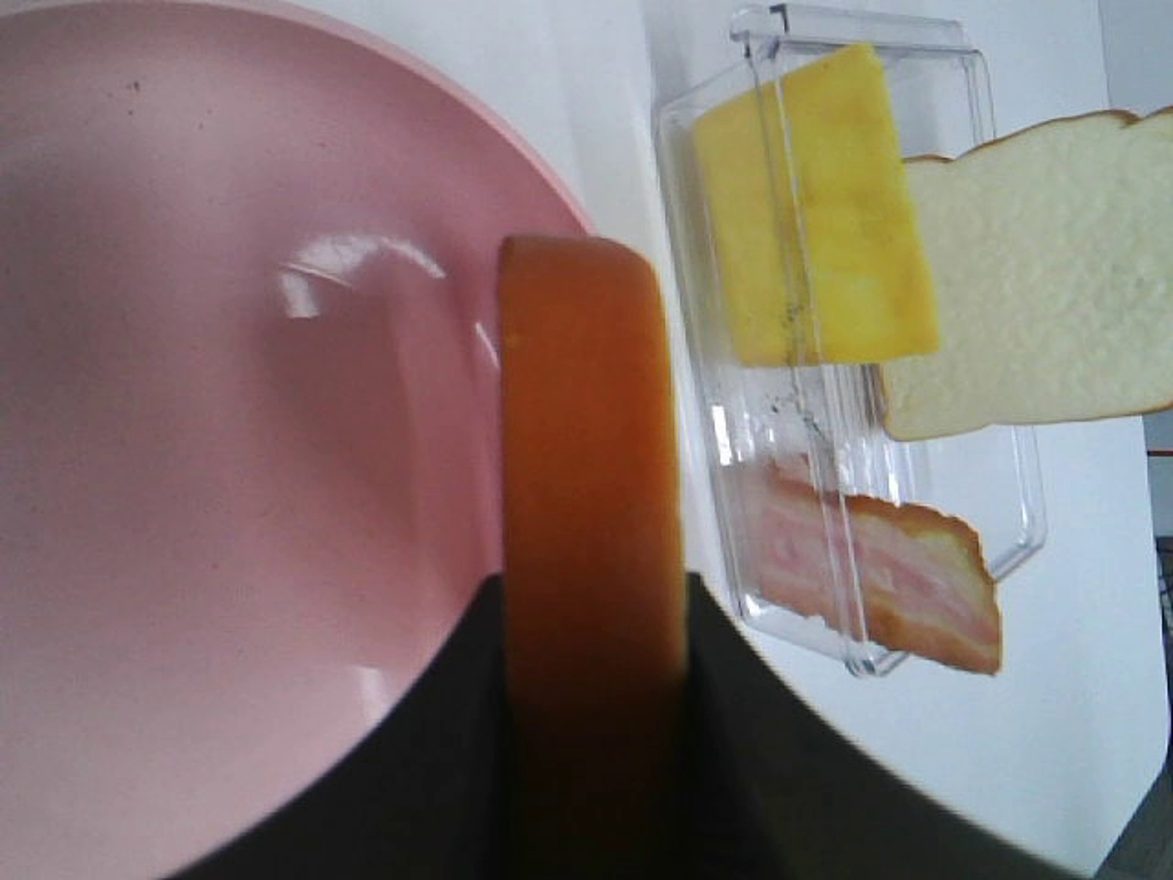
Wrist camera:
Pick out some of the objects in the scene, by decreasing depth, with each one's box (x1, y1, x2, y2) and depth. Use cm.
1. white bread slice: [880, 110, 1173, 440]; 31.2 cm
2. clear plastic container: [656, 4, 1045, 675]; 25.9 cm
3. yellow cheese slice: [693, 44, 938, 365]; 24.2 cm
4. bacon slice: [739, 466, 1001, 675]; 24.0 cm
5. pink plate: [0, 2, 583, 880]; 19.5 cm

